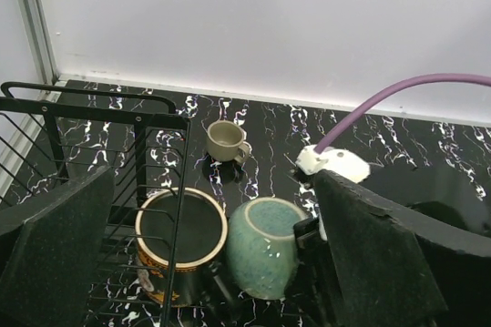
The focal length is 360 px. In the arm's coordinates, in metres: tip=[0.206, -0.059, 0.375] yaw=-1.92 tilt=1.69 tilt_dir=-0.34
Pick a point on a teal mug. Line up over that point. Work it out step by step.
Teal mug: at (260, 249)
Spot straight below the gripper: below the image
Offset right in the image ≈ 0.074 m
Offset up in the image ≈ 0.098 m
Image right, in the arm's axes = (cos(yaw), sin(yaw)) = (cos(-1.92), sin(-1.92)) = (-0.342, -0.940)
Image up, in the arm's axes = (-sin(yaw), cos(yaw)) = (0.940, -0.342)
Move = offset right * image right + offset up * image up = 0.074 * (-0.342, -0.940) + 0.098 * (0.940, -0.342) = (0.067, -0.103) m
Goal = tip + move = (0.206, -0.059) + (0.067, -0.103) = (0.273, -0.162) m
Distance to move = sqrt(0.067^2 + (-0.103)^2) = 0.123 m
Lined up before moving (within 0.02 m)? 0.123 >= 0.02, so no
